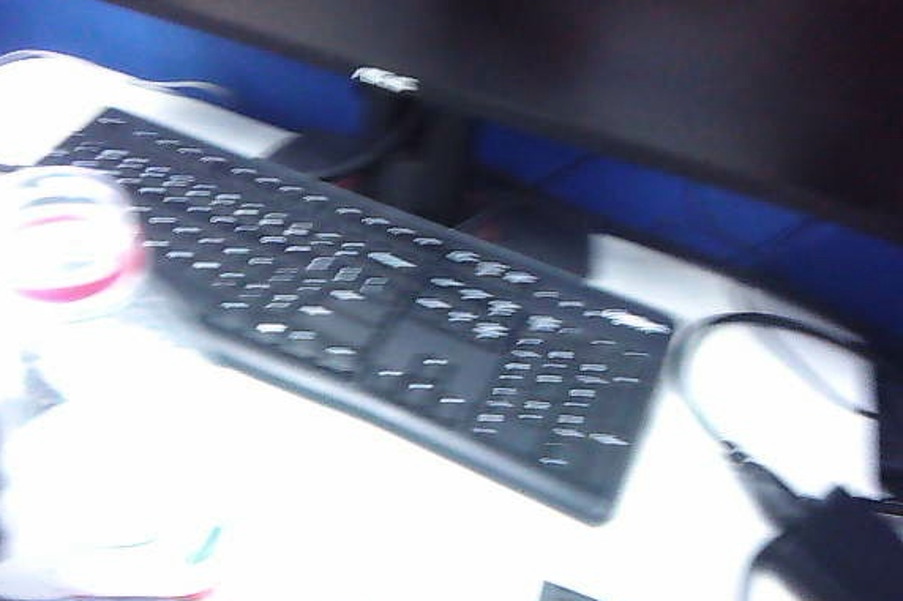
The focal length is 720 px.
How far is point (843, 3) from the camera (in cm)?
28.3
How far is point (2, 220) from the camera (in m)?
0.155
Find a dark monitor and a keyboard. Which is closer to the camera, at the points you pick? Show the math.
Dark monitor: pixel (747, 76), depth ~ 31.6 cm
Keyboard: pixel (420, 328), depth ~ 42.2 cm
Compare the depths: 31.6 < 42.2
Closer: dark monitor
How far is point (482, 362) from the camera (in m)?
0.410
